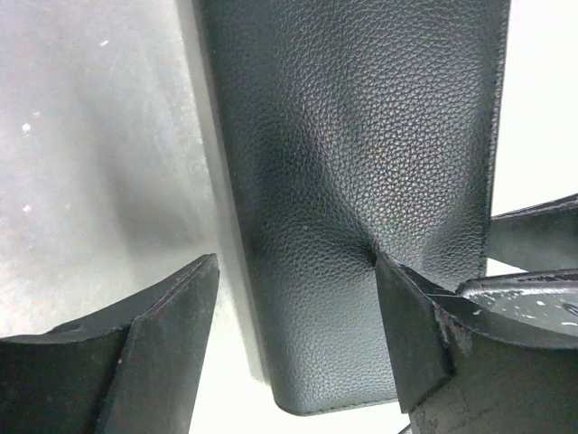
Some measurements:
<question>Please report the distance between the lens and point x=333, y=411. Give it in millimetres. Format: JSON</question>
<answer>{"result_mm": 179}</answer>
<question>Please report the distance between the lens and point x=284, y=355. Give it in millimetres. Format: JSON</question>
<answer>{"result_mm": 168}</answer>
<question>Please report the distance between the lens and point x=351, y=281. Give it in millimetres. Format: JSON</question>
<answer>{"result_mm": 154}</answer>
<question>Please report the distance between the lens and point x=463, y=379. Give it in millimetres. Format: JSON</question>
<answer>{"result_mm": 72}</answer>
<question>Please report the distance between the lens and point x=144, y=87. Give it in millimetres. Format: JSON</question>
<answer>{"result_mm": 132}</answer>
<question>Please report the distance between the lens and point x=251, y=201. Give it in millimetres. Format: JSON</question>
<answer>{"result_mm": 143}</answer>
